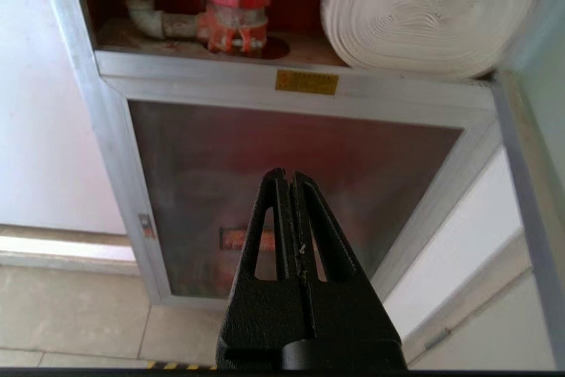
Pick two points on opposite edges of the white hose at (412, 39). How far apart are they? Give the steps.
Physical span ≈ 25.3 cm
Edges: (328, 39), (512, 39)
Span in pixels = 512 - 328 = 184 px
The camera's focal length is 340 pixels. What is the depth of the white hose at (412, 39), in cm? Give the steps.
Depth = focal length · physical span / span in pixels = 340 · 25.3 / 184 = 46.8 cm
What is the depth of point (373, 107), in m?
0.532
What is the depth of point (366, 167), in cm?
63.0
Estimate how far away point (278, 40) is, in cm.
59.0
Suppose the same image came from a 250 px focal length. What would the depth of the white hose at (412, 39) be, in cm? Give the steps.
Depth = focal length · physical span / span in pixels = 250 · 25.3 / 184 = 34.4 cm
